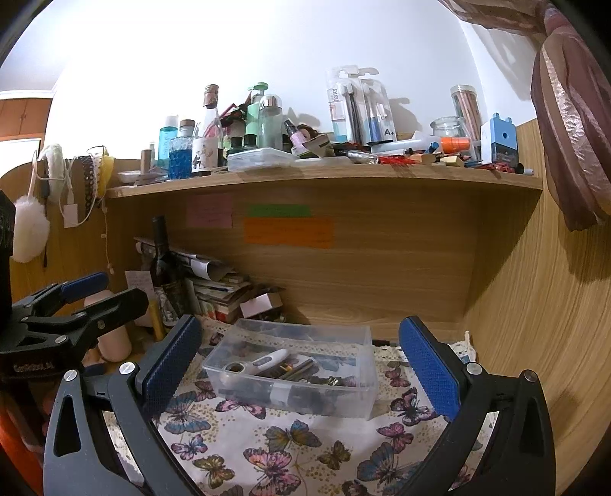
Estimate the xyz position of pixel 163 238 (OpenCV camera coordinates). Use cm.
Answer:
(-26.5, -2.9, 40.6)

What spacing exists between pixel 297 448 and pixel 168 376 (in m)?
0.268

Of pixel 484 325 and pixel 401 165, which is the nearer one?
pixel 401 165

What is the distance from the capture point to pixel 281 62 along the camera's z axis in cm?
42.4

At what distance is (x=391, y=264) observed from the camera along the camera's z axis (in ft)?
1.508

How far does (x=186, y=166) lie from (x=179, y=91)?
1.353 ft

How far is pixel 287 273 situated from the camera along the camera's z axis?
1.739 feet

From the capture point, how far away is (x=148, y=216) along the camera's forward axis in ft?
1.719

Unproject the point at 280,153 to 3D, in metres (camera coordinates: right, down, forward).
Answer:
(-0.022, -0.115, 0.254)

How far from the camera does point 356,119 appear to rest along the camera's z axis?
0.374 meters

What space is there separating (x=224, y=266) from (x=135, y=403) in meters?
0.527

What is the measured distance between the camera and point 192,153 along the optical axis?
0.327 metres

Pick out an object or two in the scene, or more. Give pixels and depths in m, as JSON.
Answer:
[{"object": "toothbrush pack", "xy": [361, 109], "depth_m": 0.366}]

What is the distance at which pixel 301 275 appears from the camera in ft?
1.714

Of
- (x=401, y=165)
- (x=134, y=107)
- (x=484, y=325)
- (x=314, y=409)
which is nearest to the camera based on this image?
(x=401, y=165)

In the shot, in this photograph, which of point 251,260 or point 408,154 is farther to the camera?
point 251,260

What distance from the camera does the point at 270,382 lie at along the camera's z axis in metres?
0.283

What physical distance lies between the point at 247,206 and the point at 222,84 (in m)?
0.345
